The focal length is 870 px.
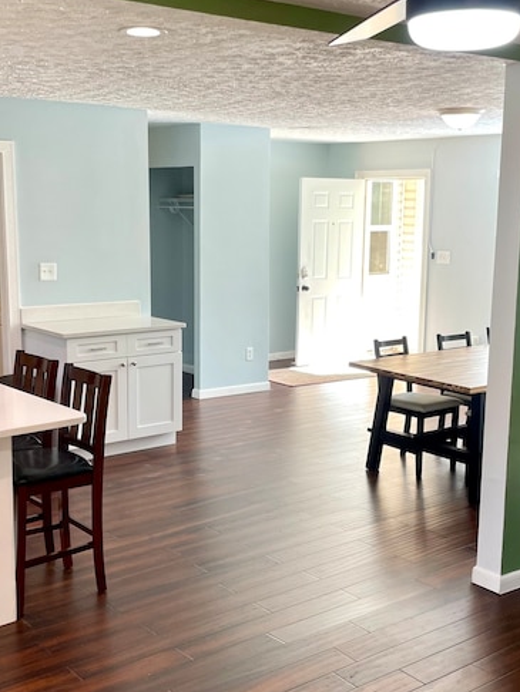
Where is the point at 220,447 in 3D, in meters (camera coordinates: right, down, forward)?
(-0.28, 0.72, 6.14)

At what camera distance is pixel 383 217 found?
31.4 ft

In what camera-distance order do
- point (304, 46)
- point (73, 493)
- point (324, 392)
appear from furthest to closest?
1. point (324, 392)
2. point (73, 493)
3. point (304, 46)

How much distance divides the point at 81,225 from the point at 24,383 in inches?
81.7

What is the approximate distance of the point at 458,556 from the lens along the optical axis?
168 inches

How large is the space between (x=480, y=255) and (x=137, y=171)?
12.2 feet

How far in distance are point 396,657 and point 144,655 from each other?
95cm

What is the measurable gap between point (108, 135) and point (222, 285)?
1913mm

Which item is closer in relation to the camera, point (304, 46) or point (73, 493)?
point (304, 46)

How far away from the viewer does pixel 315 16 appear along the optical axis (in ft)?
10.1

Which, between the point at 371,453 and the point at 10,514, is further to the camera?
the point at 371,453

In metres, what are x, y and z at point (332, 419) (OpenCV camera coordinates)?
(0.58, 0.59, 7.00)

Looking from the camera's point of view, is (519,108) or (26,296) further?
(26,296)

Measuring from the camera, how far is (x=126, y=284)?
6431 mm

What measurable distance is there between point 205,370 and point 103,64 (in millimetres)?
3904

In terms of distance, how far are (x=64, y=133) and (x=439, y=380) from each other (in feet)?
9.94

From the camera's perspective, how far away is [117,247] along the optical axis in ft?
20.7

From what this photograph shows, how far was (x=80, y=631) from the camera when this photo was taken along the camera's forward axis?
11.3ft

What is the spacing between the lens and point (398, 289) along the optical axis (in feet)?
31.5

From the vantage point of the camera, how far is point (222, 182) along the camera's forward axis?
296 inches

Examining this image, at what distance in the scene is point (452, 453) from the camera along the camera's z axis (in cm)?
530

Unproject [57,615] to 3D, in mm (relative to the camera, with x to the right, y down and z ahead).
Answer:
(-837, 1117, 3567)

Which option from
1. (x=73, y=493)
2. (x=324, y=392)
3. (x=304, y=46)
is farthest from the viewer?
(x=324, y=392)
